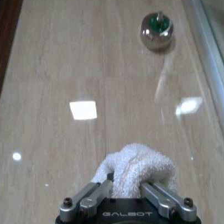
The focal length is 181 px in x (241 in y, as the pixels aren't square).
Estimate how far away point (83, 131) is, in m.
0.37
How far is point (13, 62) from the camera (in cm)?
44.6
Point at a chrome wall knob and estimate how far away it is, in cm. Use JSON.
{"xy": [156, 30], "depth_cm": 45.4}
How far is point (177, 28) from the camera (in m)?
0.49
